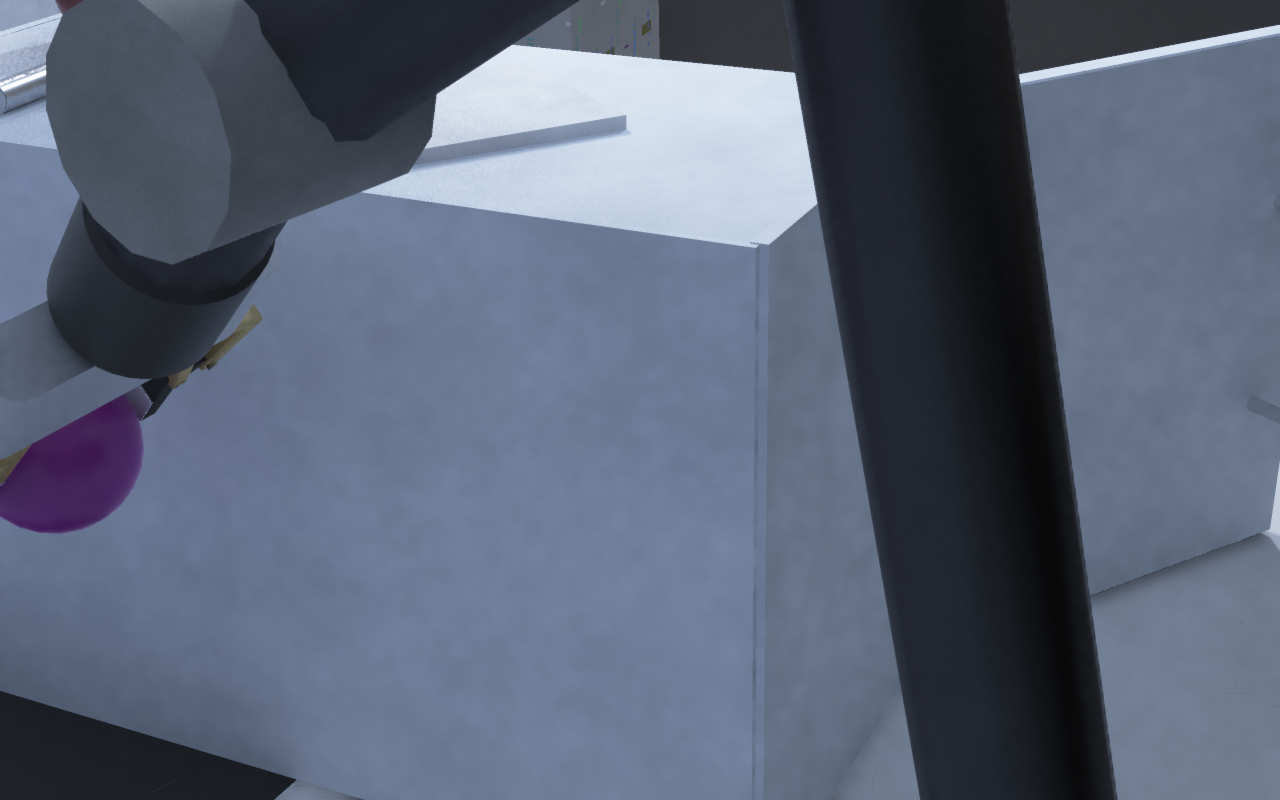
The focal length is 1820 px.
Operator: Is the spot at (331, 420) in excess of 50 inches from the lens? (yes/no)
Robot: No.
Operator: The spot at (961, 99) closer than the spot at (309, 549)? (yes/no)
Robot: Yes.
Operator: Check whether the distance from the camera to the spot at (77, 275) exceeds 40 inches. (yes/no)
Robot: No.
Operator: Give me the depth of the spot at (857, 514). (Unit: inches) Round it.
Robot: Roughly 31 inches.
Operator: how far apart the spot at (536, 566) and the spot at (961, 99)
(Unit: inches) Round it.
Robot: Roughly 14 inches.
